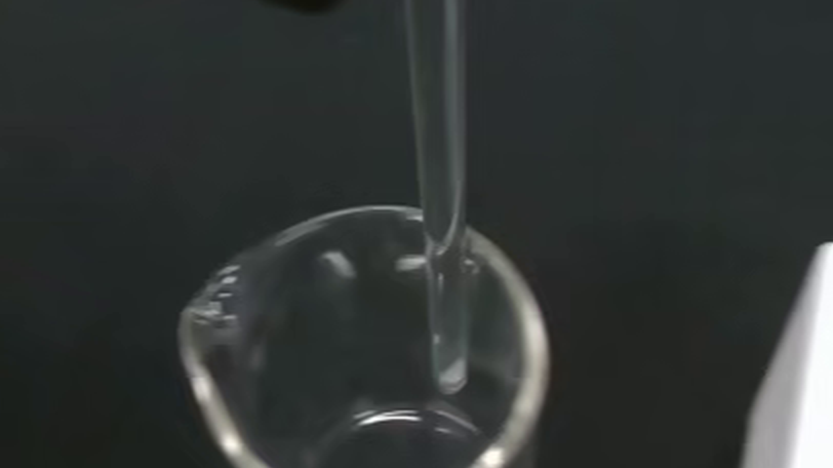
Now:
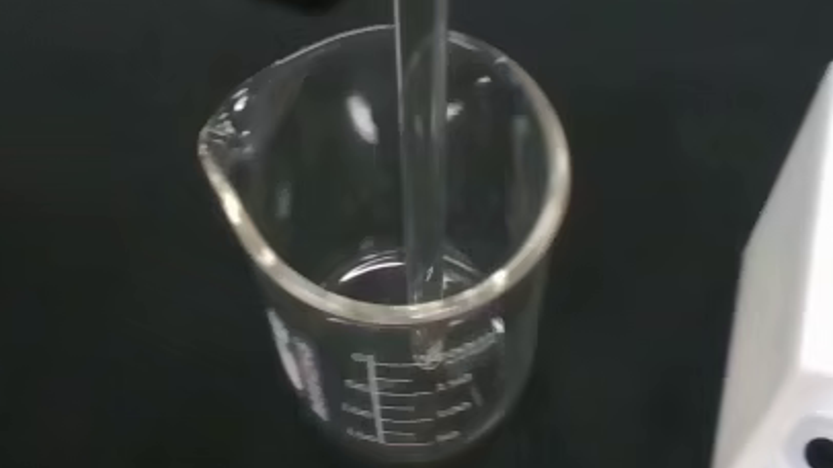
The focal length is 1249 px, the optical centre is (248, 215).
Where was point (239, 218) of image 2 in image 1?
[213, 410]
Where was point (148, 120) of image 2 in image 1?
[151, 264]
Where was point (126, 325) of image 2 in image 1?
out of view
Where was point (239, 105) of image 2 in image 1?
[220, 286]
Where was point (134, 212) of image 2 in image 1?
[134, 360]
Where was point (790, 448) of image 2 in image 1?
out of view
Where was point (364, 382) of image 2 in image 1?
out of view
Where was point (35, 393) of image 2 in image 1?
out of view
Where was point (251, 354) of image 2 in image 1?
out of view
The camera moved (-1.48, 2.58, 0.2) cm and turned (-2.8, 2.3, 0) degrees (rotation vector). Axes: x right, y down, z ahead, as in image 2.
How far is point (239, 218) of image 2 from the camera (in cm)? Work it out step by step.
Match in image 1: (213, 410)
Lens distortion: small
Without the rotation = (213, 410) rotated by (2.8, -2.3, 0) degrees = (163, 348)
Shift in y = 348 - 218 = 130 px
Pixels from centre = 348 - 215 = 133 px
Depth = (focal length * move down - pixels from centre * move ahead) / shift = (1249 * 2.58 - 133 * 0.2) / 130 = (3222.42 - 26.6) / 130 = 3195.82 / 130 = 24.6 cm
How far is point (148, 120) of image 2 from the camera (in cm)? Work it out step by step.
Match in image 1: (151, 264)
Lens distortion: small
Without the rotation = (151, 264) rotated by (2.8, -2.3, 0) degrees = (100, 203)
Shift in y = 203 - 120 = 83 px
Pixels from centre = 203 - 215 = -12 px
Depth = (focal length * move down - pixels from centre * move ahead) / shift = (1249 * 2.58 - (-12) * 0.2) / 83 = (3222.42 - (-2.4)) / 83 = 3224.82 / 83 = 38.9 cm
